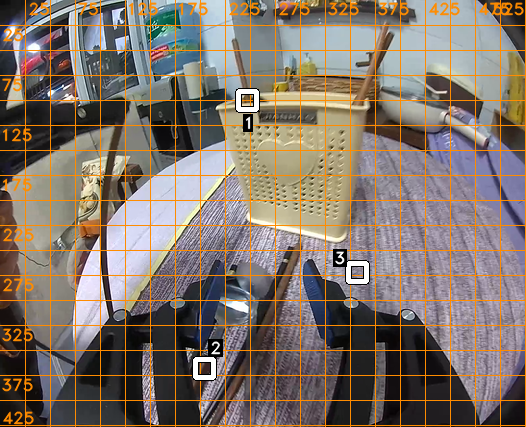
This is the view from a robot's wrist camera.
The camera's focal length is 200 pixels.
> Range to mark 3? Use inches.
7.5
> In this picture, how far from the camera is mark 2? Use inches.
5.1
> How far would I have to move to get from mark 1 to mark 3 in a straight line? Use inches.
9.0
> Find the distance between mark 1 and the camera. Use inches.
8.4
